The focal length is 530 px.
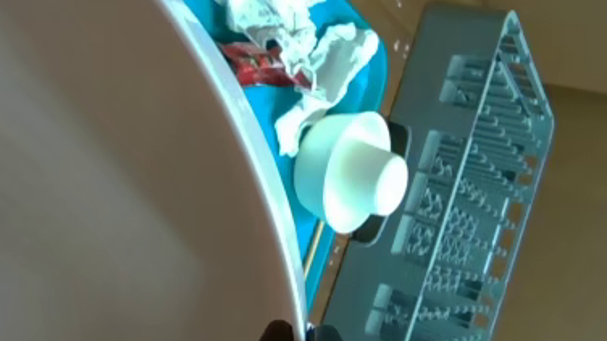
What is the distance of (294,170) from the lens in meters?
0.49

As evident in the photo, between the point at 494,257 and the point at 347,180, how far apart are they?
670 mm

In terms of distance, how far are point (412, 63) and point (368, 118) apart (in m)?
0.18

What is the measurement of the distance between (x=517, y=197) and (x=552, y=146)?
0.23m

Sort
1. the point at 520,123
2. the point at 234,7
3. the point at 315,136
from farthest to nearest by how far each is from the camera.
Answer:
the point at 520,123 → the point at 315,136 → the point at 234,7

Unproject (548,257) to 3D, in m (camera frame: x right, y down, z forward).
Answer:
(0.528, 0.188, 1.134)

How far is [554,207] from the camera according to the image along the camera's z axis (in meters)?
1.14

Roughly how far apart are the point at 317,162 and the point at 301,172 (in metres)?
0.02

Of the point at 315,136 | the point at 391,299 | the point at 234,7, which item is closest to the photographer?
the point at 234,7

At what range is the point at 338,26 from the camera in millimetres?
482

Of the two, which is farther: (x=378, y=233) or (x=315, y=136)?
(x=378, y=233)

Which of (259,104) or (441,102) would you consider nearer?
(259,104)

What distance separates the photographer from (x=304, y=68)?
409mm

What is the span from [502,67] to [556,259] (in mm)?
569

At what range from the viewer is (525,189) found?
1015 mm

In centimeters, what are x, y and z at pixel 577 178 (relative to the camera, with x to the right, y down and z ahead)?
(59.0, 1.7, 112.9)

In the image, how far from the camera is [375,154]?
0.48m

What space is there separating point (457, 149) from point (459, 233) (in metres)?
0.36

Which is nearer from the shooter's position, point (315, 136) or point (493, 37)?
point (315, 136)

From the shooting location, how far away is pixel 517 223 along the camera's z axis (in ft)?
3.39

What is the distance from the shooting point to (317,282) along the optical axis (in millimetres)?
579

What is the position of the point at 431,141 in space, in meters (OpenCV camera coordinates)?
(0.152, -0.035, 0.622)

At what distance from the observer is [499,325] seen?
1.16 m
